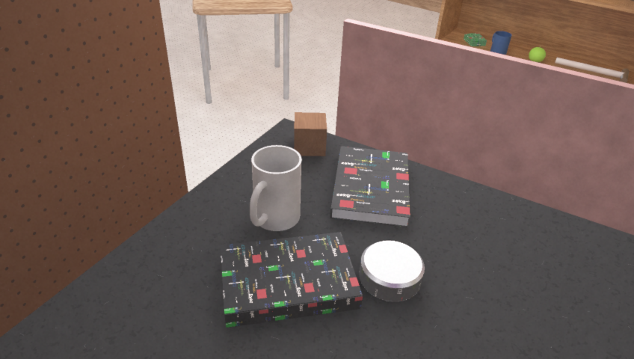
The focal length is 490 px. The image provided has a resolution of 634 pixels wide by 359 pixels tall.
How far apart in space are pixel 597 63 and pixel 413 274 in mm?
1984

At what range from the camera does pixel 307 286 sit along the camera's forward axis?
0.623 m

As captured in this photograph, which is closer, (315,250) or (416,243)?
(315,250)

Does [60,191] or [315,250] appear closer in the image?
[315,250]

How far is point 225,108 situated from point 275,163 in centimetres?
167.0

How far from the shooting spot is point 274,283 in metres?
0.624

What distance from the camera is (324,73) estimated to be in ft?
8.858

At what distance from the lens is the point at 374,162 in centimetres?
85.8

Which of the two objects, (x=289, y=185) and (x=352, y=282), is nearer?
(x=352, y=282)

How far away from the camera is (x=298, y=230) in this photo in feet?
2.435

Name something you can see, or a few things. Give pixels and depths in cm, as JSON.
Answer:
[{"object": "cube", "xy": [310, 134], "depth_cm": 87.5}, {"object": "book", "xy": [371, 187], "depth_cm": 80.1}, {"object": "mug", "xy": [276, 188], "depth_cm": 68.9}, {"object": "can", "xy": [391, 271], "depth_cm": 63.8}]

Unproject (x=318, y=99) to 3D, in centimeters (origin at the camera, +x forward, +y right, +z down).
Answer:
(245.4, 0.9, -40.0)

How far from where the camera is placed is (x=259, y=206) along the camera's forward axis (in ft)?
2.370

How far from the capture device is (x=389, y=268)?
2.105 ft

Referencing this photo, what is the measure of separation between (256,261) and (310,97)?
189.1 centimetres

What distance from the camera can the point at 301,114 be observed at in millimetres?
906

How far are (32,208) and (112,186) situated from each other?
0.612 feet

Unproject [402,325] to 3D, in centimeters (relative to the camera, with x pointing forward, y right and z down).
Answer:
(61.2, 10.7, 18.3)
